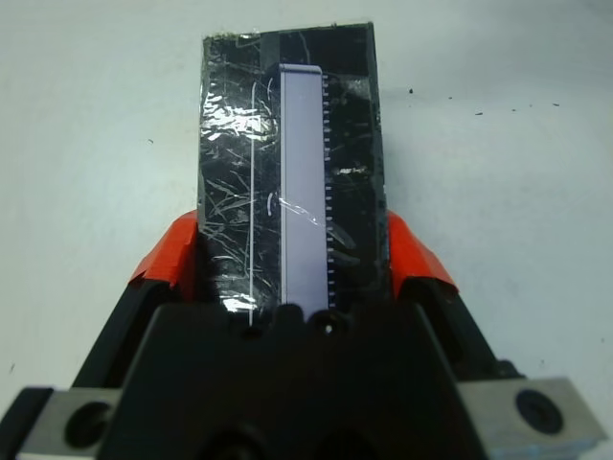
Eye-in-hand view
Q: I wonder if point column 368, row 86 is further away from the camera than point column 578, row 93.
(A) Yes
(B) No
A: (B)
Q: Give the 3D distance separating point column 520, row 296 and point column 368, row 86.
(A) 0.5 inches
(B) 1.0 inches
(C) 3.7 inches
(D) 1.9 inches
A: (C)
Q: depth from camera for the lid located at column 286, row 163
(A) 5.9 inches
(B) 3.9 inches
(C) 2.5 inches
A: (B)
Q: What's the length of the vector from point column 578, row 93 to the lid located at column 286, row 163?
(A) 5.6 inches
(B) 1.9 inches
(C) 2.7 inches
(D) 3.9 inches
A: (A)
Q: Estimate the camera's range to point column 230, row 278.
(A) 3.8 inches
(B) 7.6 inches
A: (A)
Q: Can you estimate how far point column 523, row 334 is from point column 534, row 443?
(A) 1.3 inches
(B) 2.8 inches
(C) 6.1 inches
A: (B)
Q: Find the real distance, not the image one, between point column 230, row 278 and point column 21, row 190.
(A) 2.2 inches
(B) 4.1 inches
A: (B)
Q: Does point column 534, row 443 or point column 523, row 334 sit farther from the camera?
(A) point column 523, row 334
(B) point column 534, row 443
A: (A)
